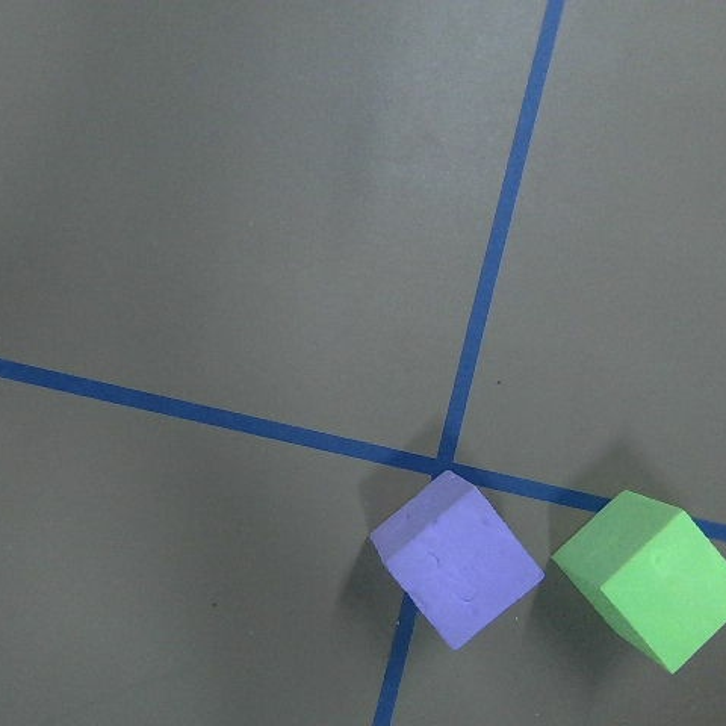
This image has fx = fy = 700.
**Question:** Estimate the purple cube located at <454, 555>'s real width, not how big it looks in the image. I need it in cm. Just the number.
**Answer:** 7.5

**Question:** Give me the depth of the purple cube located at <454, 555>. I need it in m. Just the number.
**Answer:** 0.348

